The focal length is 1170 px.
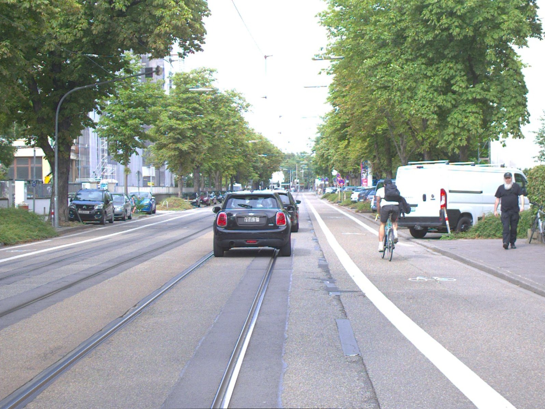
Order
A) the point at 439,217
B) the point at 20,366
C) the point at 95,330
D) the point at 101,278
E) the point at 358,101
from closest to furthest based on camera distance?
the point at 20,366 → the point at 95,330 → the point at 101,278 → the point at 439,217 → the point at 358,101

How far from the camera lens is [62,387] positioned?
9.03 m

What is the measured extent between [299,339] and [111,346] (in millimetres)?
1861

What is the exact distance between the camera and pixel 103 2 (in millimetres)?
42979

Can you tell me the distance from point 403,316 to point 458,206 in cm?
2107

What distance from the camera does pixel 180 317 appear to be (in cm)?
1378

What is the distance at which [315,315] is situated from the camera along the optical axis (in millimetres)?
14017

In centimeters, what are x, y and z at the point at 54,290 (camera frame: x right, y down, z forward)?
(-329, 129, 1755)

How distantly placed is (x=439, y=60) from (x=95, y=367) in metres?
37.5

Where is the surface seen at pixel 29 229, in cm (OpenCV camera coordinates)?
(-784, 80, 3749)

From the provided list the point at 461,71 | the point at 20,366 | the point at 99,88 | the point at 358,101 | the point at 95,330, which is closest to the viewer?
the point at 20,366

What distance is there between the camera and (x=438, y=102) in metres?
44.2

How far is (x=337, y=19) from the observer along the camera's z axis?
60.5 m

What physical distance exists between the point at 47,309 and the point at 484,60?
3322cm

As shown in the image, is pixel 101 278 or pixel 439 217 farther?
pixel 439 217

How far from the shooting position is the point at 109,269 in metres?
21.7

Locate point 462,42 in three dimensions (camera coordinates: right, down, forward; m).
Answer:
(7.69, -6.54, 47.47)

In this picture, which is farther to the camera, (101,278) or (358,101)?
(358,101)

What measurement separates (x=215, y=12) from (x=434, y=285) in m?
28.7

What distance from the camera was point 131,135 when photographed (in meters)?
65.8

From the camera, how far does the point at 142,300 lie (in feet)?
51.5

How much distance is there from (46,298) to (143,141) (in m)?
49.4

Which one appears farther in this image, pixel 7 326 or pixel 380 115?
pixel 380 115
